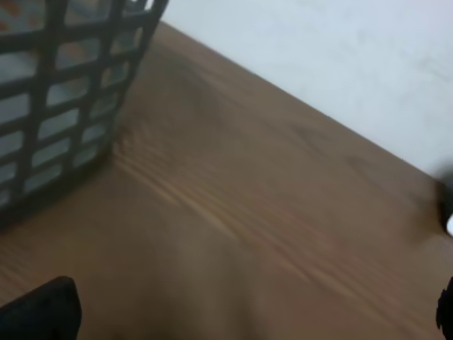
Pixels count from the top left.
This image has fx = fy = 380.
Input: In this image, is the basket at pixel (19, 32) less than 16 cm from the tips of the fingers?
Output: Yes
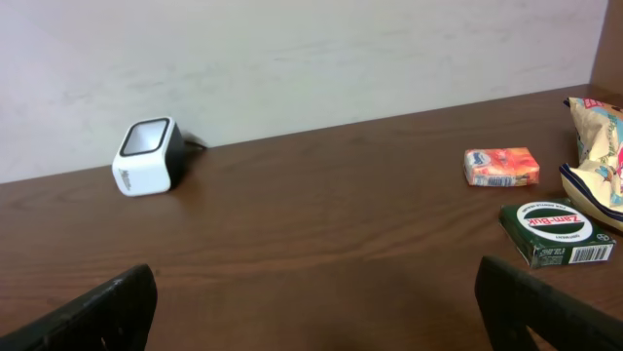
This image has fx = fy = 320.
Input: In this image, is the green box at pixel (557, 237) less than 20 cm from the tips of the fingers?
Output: No
